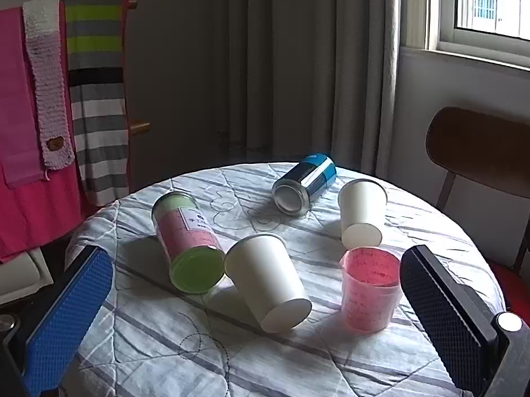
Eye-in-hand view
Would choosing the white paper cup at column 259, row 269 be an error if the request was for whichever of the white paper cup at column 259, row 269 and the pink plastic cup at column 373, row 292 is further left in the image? no
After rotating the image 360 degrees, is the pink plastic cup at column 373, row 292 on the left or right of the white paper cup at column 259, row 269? right
